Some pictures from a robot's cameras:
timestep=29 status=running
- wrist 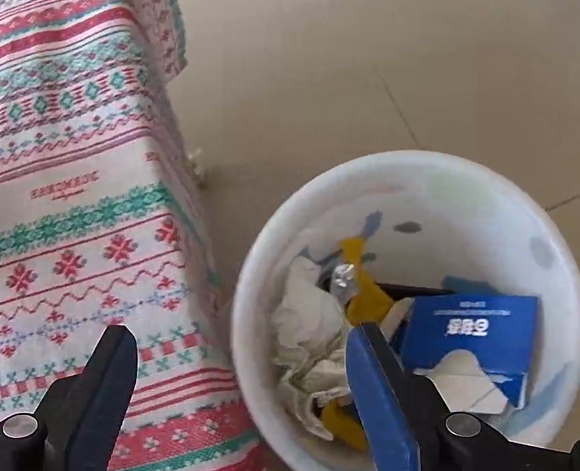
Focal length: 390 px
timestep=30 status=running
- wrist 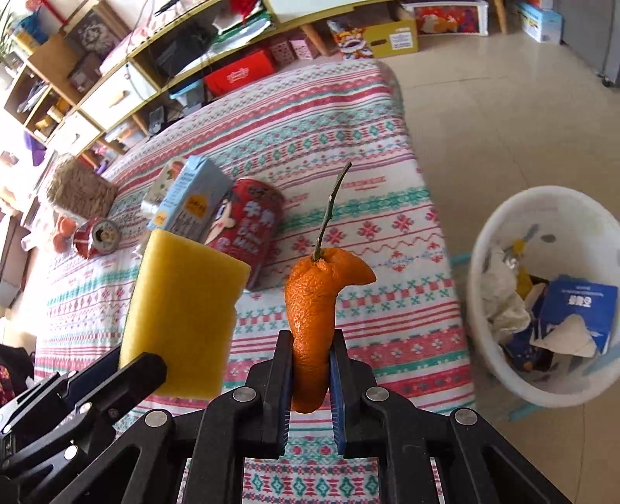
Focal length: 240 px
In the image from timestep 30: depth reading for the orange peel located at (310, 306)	10.5 centimeters
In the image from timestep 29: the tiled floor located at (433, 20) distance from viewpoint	74.6 centimeters
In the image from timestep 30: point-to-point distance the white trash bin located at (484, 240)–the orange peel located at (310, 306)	18.0 centimeters
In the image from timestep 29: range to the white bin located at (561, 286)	22.2 centimeters
